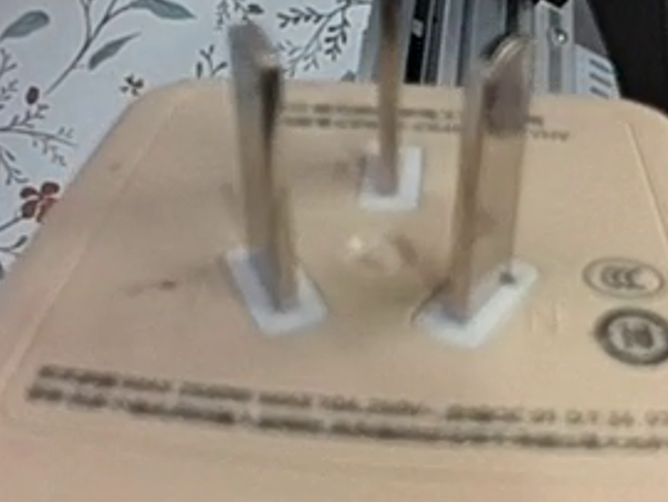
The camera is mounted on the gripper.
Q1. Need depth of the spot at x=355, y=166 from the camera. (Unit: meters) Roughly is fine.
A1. 0.07

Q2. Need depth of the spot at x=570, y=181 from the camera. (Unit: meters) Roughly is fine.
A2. 0.07

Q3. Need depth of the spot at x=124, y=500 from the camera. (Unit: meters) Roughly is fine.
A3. 0.04

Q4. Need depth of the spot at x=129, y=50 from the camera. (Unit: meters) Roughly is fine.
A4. 0.36

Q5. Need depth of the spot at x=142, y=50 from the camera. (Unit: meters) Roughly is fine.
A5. 0.37

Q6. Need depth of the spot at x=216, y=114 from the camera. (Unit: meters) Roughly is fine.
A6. 0.08

